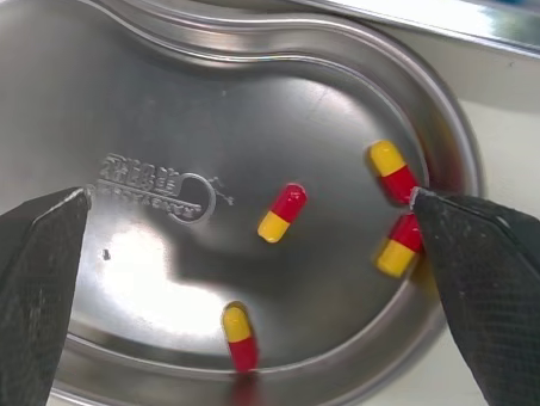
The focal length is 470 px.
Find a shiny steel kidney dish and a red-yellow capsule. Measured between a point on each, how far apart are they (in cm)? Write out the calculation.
Shiny steel kidney dish: pixel (17, 73), depth ≈ 15.1 cm
Red-yellow capsule: pixel (293, 196), depth ≈ 13.7 cm
Difference across the image ≈ 9.5 cm
Depth difference = 15.1 − 13.7 = 1.4 cm
Distance = √(difference across the image² + depth difference²) = √(9.5² + 1.4²) = 9.6 cm
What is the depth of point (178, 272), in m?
0.142
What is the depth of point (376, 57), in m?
0.127
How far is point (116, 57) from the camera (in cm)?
14.6
